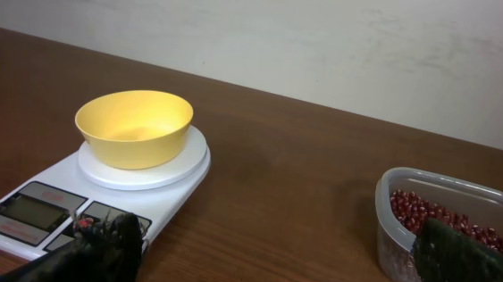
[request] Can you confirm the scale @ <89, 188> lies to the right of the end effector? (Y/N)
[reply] N.
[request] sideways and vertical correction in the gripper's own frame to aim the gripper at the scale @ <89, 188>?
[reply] Left: 20.0 centimeters, down: 11.3 centimeters.
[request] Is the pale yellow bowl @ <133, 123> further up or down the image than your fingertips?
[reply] Up.
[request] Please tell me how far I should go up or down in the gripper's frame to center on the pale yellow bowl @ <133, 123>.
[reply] Down: 8.1 centimeters.
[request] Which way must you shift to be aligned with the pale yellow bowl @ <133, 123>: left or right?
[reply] Left.
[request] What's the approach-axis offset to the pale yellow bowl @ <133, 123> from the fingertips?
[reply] 26.3 centimeters.
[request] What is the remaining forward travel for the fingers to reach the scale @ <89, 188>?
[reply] 17.0 centimeters.
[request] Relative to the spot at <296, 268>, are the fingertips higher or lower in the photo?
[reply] Higher.
